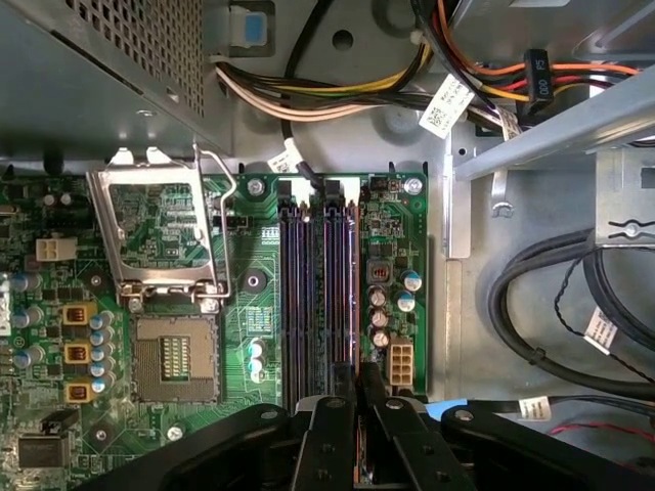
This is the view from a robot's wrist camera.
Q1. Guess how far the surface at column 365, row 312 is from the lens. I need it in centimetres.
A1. From the viewpoint of this photo, the surface at column 365, row 312 is 18.3 centimetres away.

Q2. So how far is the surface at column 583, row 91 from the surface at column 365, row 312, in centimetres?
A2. The surface at column 583, row 91 and the surface at column 365, row 312 are 13.6 centimetres apart.

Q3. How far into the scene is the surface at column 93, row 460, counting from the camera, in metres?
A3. The surface at column 93, row 460 sits 0.195 metres from the camera.

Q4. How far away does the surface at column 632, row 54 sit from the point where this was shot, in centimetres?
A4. The surface at column 632, row 54 has a depth from the camera of 17.0 centimetres.

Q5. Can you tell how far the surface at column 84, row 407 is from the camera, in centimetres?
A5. The distance from the camera to the surface at column 84, row 407 is 19.4 centimetres.

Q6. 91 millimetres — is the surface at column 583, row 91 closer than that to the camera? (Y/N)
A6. N

